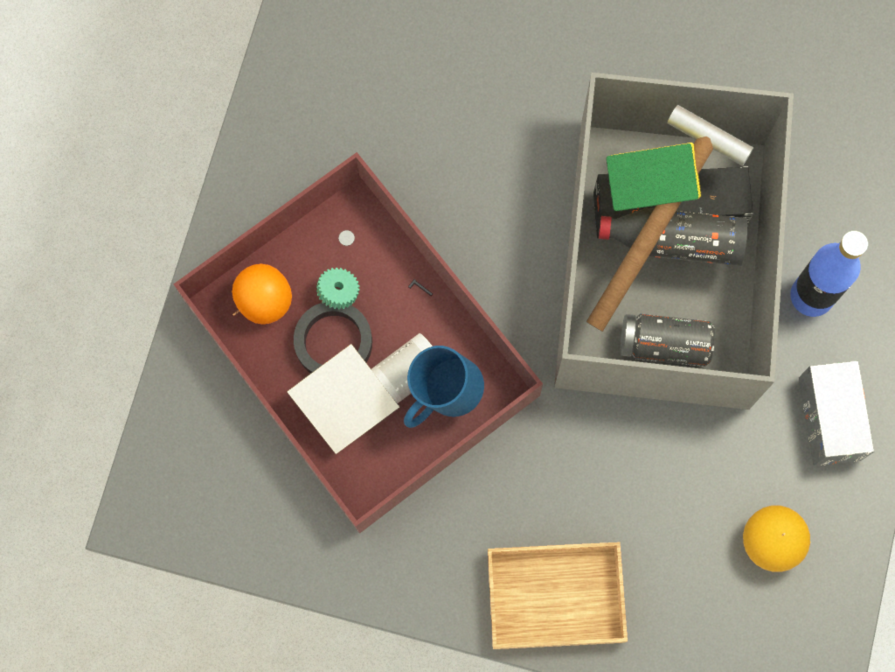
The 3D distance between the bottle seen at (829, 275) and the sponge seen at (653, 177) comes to 0.8 feet.
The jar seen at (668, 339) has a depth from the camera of 6.6 feet.
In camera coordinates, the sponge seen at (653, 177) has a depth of 6.4 feet.
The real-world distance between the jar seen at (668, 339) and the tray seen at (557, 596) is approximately 1.2 feet.
